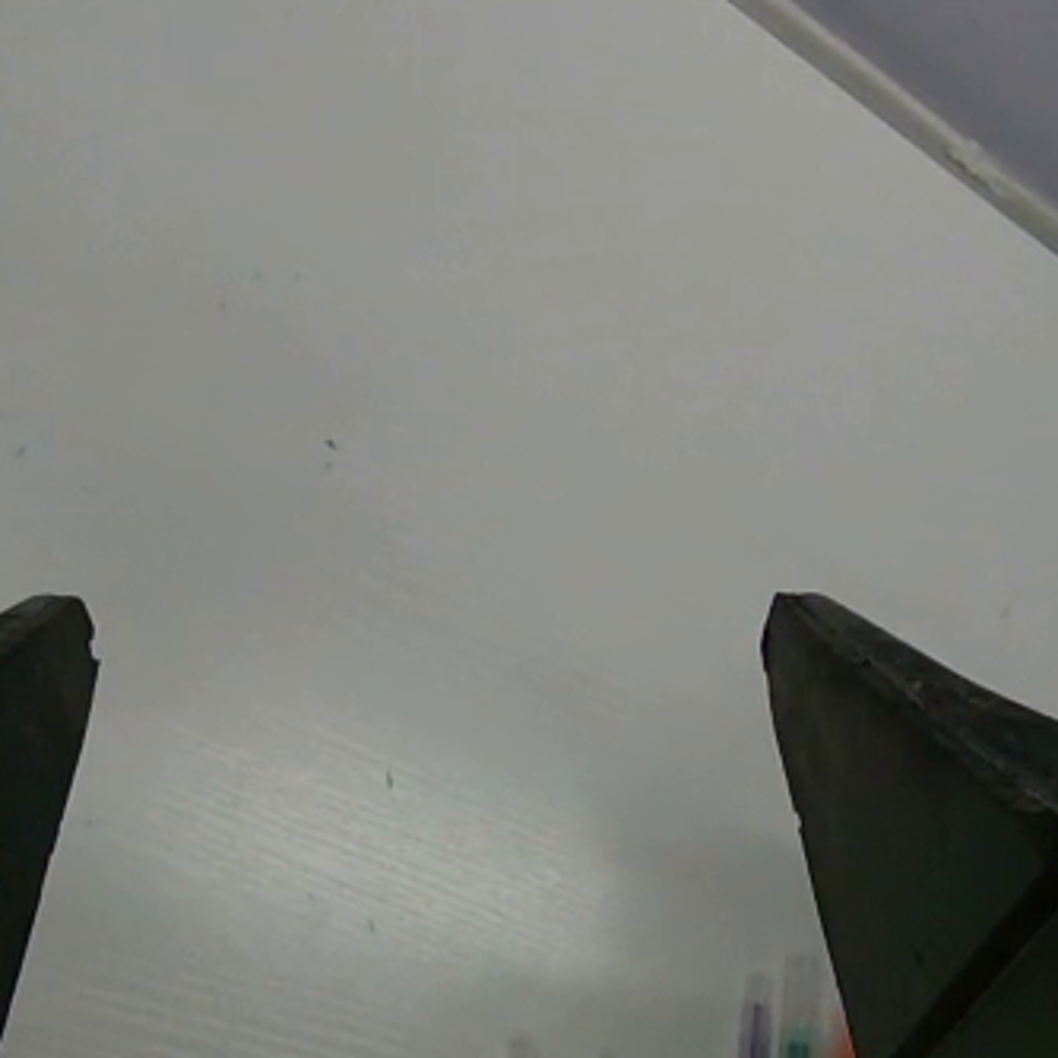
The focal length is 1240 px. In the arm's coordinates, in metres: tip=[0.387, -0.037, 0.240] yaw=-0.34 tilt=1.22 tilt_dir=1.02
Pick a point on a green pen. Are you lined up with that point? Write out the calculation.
Green pen: pixel (799, 970)
Spot straight below the gripper: (50, 738)
Offset right in the picture ≈ 0.269 m
Offset up in the picture ≈ -0.076 m
Picture right, in the arm's axes = (cos(yaw), sin(yaw)) = (cos(-0.34), sin(-0.34)) = (0.943, -0.333)
Picture up, in the arm's axes = (-sin(yaw), cos(yaw)) = (0.333, 0.943)
Move = offset right × picture right + offset up × picture up = 0.269 × (0.943, -0.333) + (-0.076) × (0.333, 0.943) = (0.228, -0.161) m
New position = tip + move = (0.387, -0.037) + (0.228, -0.161) = (0.615, -0.198) m
Length of the move = √(0.228² + (-0.161)²) = 0.279 m
Lined up (within 0.02 m)? 0.279 ≥ 0.02, so no
